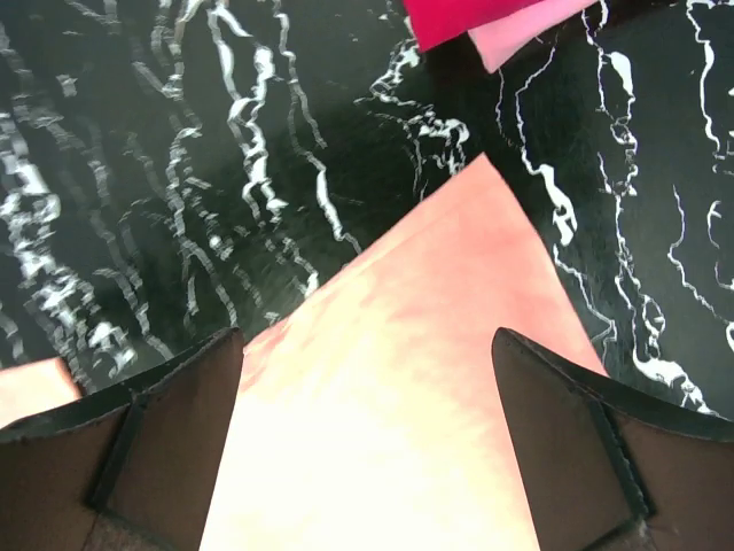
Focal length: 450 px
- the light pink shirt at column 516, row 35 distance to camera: 24.9 centimetres
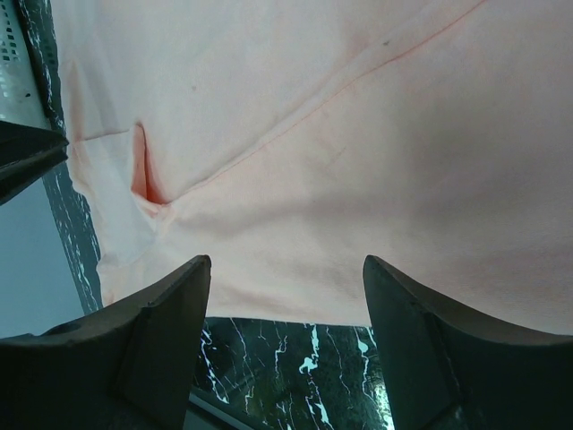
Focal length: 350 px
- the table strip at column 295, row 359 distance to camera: 26.1 centimetres
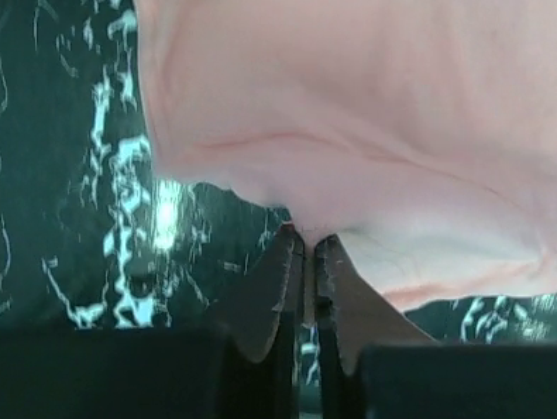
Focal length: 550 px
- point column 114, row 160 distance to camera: 35.7 centimetres
